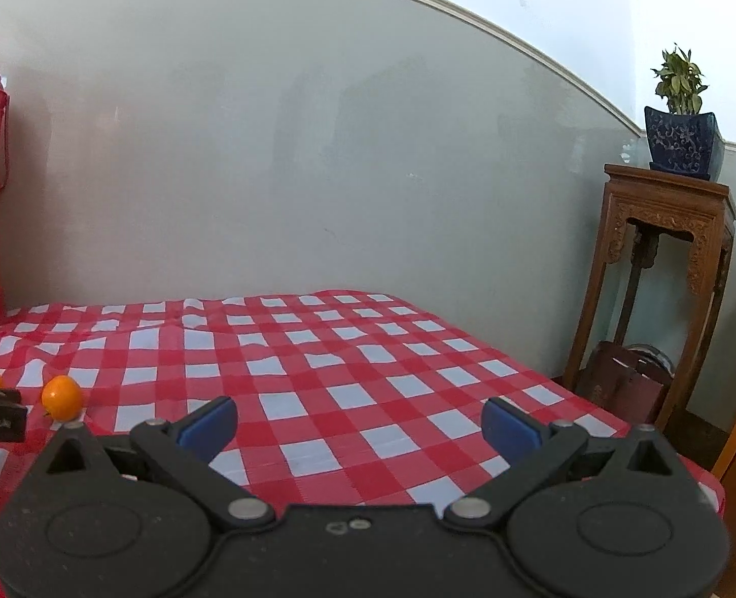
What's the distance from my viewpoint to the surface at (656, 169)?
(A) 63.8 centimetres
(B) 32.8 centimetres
(A) 63.8 centimetres

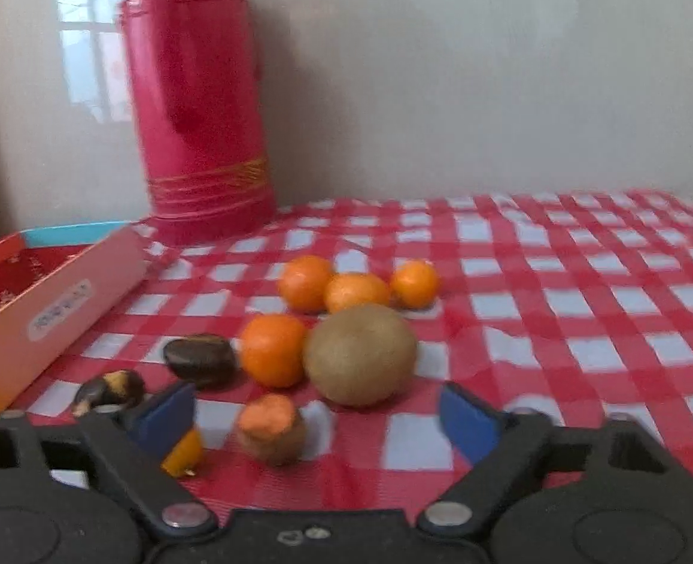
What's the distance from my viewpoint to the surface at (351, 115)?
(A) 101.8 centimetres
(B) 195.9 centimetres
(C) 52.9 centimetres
(C) 52.9 centimetres

